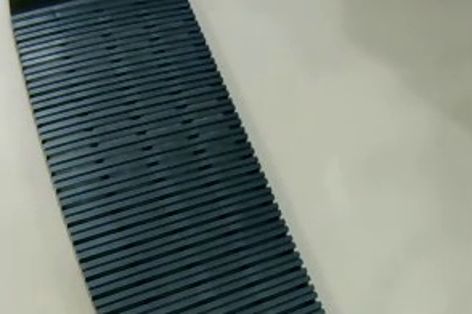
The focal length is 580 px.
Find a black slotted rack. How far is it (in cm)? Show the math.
Location: (174, 180)
Edge pixels: (72, 246), (258, 163)
Size in pixels = √((258 - 72)² + (246 - 163)²) = 204 px
True size ≈ 17.7 cm
Distance from the camera = focal length × true size / size in pixels = 580 × 17.7 / 204 = 50.3 cm
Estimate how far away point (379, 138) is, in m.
0.600
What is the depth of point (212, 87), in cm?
52.6
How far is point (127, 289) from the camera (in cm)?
44.4
